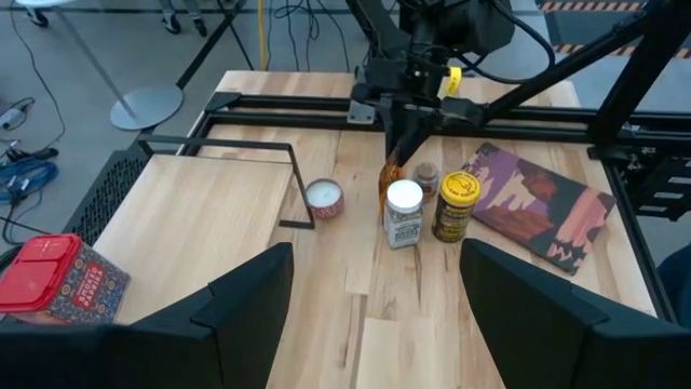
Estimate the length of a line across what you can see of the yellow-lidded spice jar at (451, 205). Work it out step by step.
Actual span ≈ 4.4 cm
Opposite edges: (438, 201), (470, 212)
Apparent span = sqrt((470 - 438)^2 + (212 - 201)^2) = 34 px
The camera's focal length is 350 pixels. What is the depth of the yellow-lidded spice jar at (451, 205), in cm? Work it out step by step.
Depth = focal length * actual span / apparent span = 350 * 4.4 / 34 = 45.3 cm
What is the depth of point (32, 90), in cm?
213.4
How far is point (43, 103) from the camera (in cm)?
204.8
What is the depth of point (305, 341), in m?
0.444
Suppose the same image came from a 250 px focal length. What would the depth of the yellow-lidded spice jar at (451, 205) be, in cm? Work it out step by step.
Depth = focal length * actual span / apparent span = 250 * 4.4 / 34 = 32.4 cm
